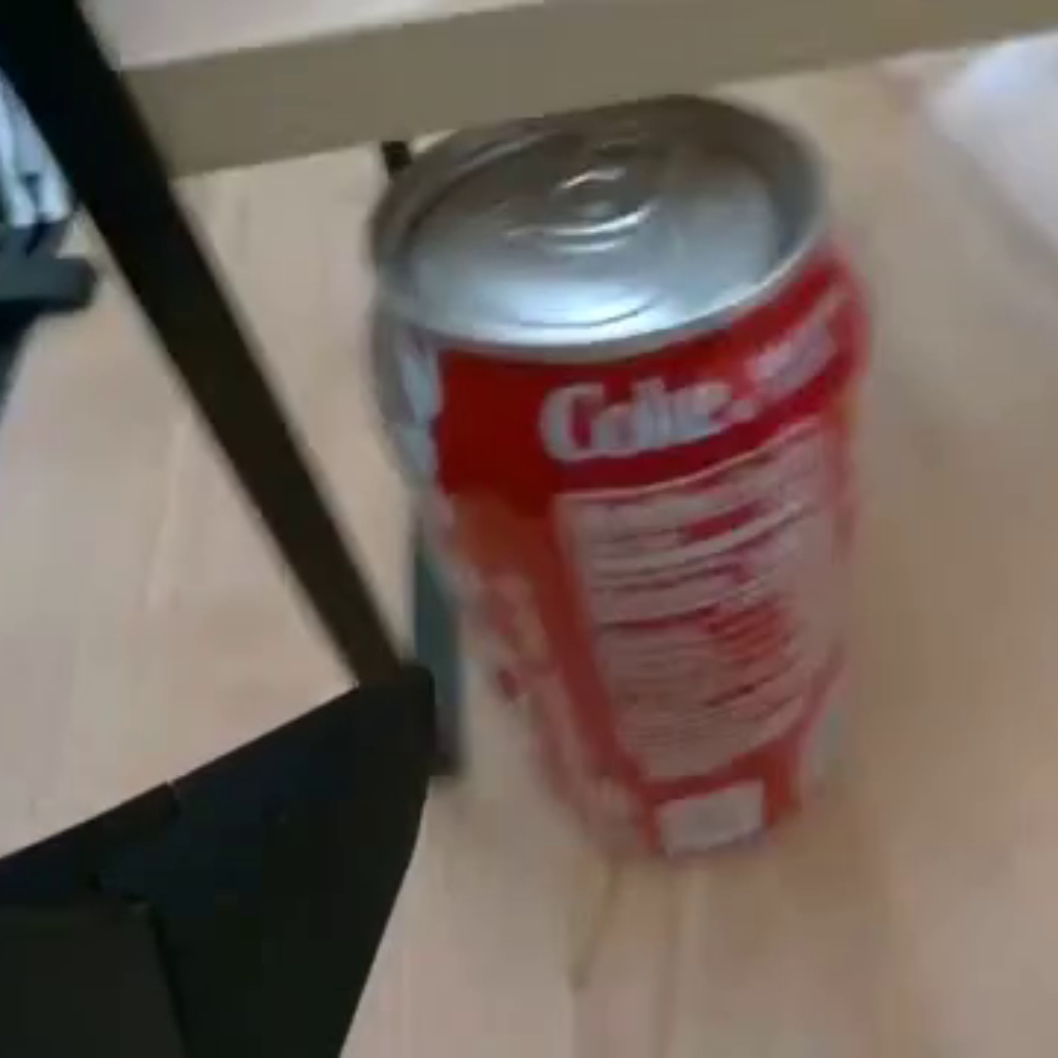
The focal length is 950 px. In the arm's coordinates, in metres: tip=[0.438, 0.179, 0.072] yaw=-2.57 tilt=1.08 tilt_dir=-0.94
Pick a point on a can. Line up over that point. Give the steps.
Can: pixel (621, 318)
Where the gripper would land: (783, 941)
Gap right in the picture ≈ -0.013 m
Gap up in the picture ≈ 0.025 m
Picture right, in the arm's axes = (cos(yaw), sin(yaw)) = (cos(-2.57), sin(-2.57)) = (-0.841, -0.541)
Picture up, in the arm's axes = (-sin(yaw), cos(yaw)) = (0.541, -0.841)
Move = gap right · picture right + gap up · picture up = -0.013 · (-0.841, -0.541) + 0.025 · (0.541, -0.841) = (0.024, -0.014) m
Target = tip + move = (0.438, 0.179) + (0.024, -0.014) = (0.462, 0.165) m
Length of the move = √(0.024² + (-0.014)²) = 0.028 m
Lined up before moving (within 0.02 m)? 0.028 ≥ 0.02, so no
